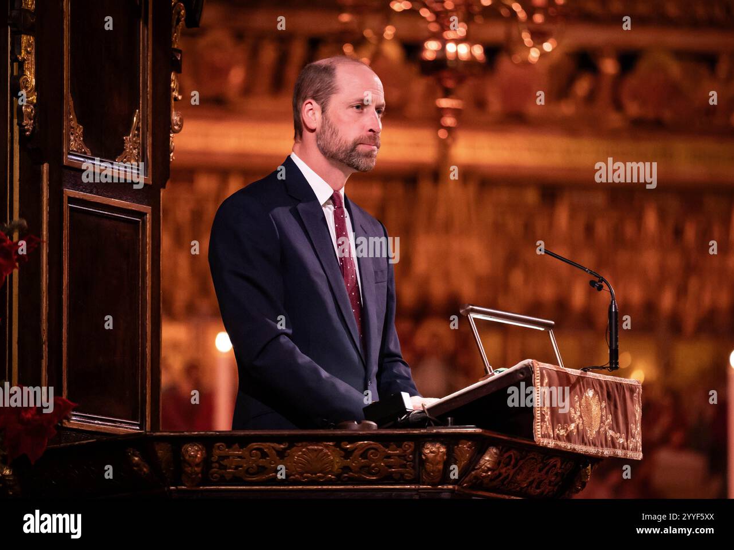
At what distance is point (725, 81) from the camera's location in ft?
76.4

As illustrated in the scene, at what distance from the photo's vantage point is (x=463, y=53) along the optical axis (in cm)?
1805

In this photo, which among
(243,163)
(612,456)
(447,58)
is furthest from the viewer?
(243,163)

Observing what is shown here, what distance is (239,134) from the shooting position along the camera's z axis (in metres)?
22.1

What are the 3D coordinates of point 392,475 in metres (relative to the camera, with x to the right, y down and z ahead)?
(0.06, 0.51, 7.87)

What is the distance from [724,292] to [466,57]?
510cm

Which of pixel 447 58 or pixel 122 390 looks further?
pixel 447 58

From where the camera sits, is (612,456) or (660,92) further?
(660,92)

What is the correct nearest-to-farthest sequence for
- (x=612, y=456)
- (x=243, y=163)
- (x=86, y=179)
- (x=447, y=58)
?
(x=612, y=456)
(x=86, y=179)
(x=447, y=58)
(x=243, y=163)

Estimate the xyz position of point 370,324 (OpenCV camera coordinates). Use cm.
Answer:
(1, 15, 931)

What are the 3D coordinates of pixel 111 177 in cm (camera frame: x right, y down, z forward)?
(-87, -33, 1047)

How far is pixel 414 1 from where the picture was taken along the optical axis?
17.7 meters

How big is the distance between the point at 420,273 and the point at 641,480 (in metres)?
2.15

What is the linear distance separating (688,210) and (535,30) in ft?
17.3

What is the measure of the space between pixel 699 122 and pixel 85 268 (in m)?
13.5

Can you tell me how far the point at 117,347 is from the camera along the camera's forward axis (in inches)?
410

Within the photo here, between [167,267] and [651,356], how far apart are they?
12.0ft

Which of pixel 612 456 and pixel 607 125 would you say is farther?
pixel 607 125

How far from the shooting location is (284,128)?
2225 cm

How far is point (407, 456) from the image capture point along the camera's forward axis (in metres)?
7.85

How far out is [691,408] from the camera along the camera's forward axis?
877 inches

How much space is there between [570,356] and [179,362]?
288 cm

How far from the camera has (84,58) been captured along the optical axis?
33.7 ft
